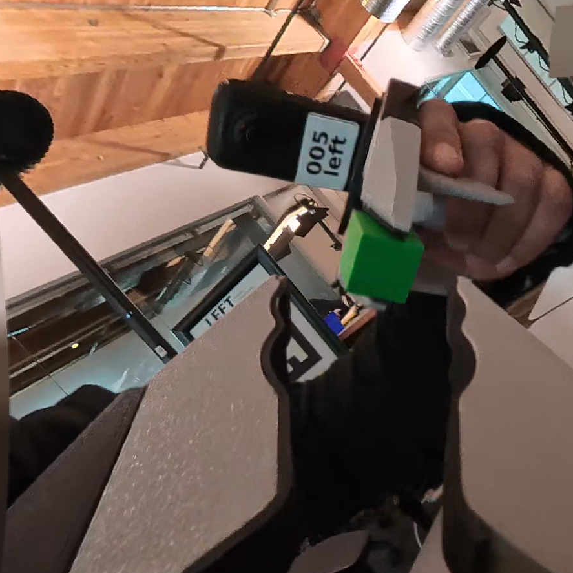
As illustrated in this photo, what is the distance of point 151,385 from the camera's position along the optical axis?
3.82 inches

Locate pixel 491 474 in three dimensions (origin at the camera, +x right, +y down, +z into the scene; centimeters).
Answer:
(3.0, 2.8, 7.0)

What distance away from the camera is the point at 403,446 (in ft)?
1.229

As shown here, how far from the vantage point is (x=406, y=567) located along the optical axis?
816 mm

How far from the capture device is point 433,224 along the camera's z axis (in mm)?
243

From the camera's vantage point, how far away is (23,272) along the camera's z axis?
398.6 cm

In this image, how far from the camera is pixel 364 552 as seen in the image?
618mm

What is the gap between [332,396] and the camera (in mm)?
409

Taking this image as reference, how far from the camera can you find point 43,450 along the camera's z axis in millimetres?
439

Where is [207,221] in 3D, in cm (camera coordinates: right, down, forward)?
(-68.8, -55.9, 518.5)

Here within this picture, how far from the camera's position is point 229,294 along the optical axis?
0.948 meters

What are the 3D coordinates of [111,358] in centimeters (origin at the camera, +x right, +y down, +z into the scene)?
(-144.5, 66.9, 472.6)
